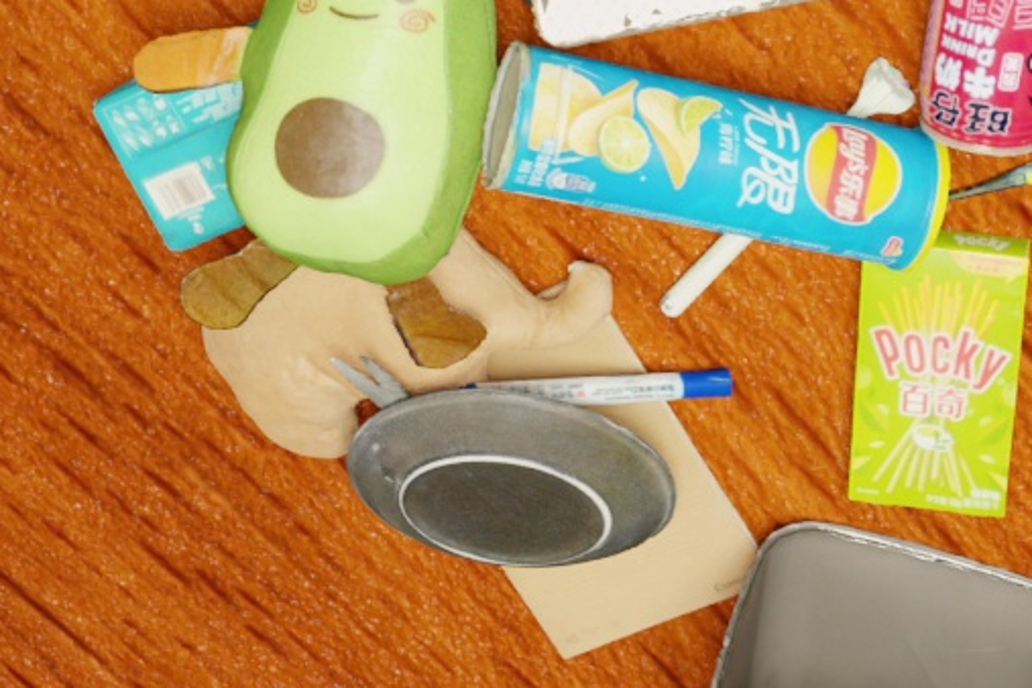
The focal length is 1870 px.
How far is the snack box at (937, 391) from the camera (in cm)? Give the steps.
Edges: (948, 231), (923, 509)
True size across the line of sight ≈ 14.6 cm
Size in the image = √((948 - 923)² + (509 - 231)²) = 279 px
Depth = focal length · true size / size in the image = 1870 · 14.6 / 279 = 97.9 cm
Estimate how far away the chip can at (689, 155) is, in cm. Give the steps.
Edges: (488, 111), (945, 208)
True size across the line of sight ≈ 21.9 cm
Size in the image = √((945 - 488)² + (208 - 111)²) = 467 px
Depth = focal length · true size / size in the image = 1870 · 21.9 / 467 = 87.7 cm
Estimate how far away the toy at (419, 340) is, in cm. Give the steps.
Edges: (268, 439), (606, 270)
True size across the line of sight ≈ 20.1 cm
Size in the image = √((606 - 268)² + (439 - 270)²) = 378 px
Depth = focal length · true size / size in the image = 1870 · 20.1 / 378 = 99.4 cm
